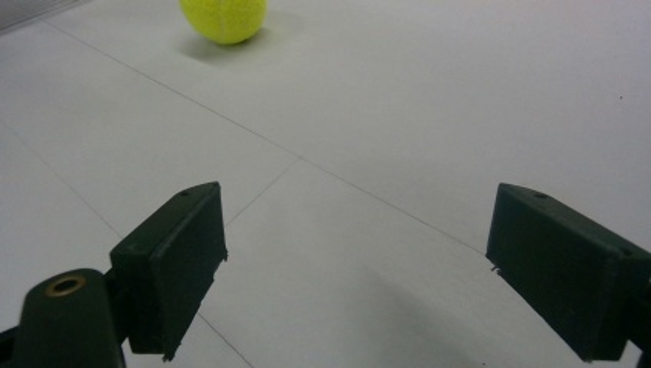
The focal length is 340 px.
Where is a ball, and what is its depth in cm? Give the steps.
Location: (224, 17)
Edge pixels: (189, 22), (261, 22)
Size in pixels = 261 - 189 = 72 px
Real size ≈ 5.5 cm
Depth = focal length × real size / size in pixels = 340 × 5.5 / 72 = 26.0 cm
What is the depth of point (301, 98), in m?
0.227
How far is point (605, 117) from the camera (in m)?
0.196
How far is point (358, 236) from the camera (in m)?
0.156
